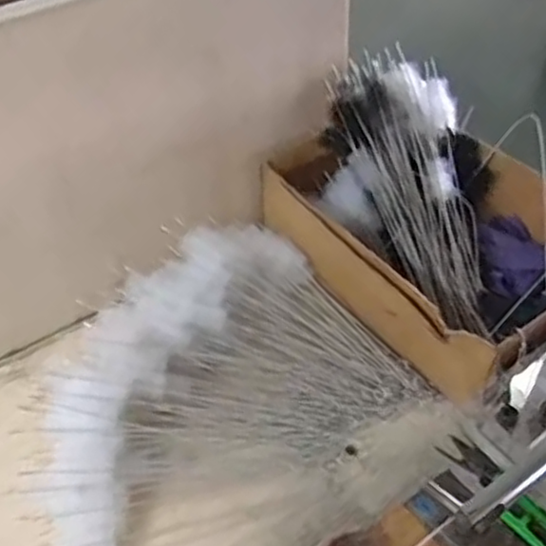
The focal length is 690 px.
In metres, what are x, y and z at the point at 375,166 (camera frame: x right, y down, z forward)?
(0.092, -0.095, 0.618)

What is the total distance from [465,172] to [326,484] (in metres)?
0.342

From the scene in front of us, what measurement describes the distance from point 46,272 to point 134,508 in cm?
21.9

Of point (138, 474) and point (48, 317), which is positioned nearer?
point (138, 474)

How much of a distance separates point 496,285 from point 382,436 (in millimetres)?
177

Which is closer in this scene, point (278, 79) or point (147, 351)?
point (147, 351)

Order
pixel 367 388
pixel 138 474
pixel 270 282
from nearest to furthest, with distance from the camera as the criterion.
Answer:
pixel 138 474 < pixel 367 388 < pixel 270 282

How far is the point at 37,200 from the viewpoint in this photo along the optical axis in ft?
1.800

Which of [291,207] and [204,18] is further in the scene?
[291,207]

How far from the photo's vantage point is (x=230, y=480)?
502mm

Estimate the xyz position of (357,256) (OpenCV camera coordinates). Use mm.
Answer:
(68, -13, 552)

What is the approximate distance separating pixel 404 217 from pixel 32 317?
13.15 inches

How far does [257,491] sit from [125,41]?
336 millimetres

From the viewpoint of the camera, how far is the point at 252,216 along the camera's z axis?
0.674 metres

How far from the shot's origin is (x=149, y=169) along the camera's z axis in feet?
1.890

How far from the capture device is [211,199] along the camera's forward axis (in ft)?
2.074

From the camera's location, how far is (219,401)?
0.534 metres

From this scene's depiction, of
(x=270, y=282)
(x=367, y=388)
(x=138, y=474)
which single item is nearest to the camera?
(x=138, y=474)

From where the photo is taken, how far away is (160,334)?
0.552 meters

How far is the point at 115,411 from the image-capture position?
489 mm

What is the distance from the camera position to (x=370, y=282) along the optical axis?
0.556m

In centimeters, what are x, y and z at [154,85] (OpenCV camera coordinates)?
(-9.0, -14.3, 53.4)

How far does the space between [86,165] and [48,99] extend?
0.063 meters
